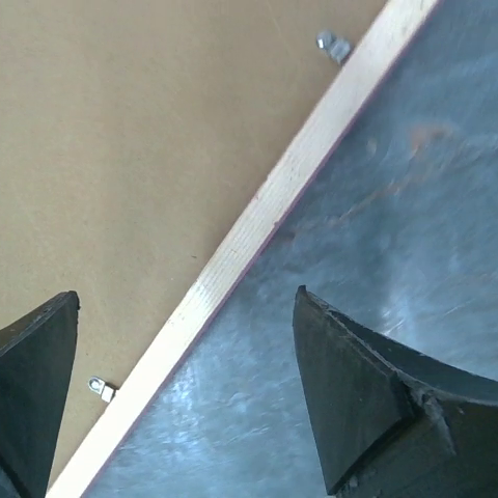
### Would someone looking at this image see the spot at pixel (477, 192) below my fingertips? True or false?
False.

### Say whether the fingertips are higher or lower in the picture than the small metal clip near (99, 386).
Higher.

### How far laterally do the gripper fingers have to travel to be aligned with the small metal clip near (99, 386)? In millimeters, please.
47 millimeters to the left.

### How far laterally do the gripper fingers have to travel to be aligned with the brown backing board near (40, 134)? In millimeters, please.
79 millimeters to the left.

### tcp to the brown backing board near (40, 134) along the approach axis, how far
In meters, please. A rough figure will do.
~0.12 meters.

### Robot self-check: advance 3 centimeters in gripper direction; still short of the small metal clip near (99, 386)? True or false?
False.

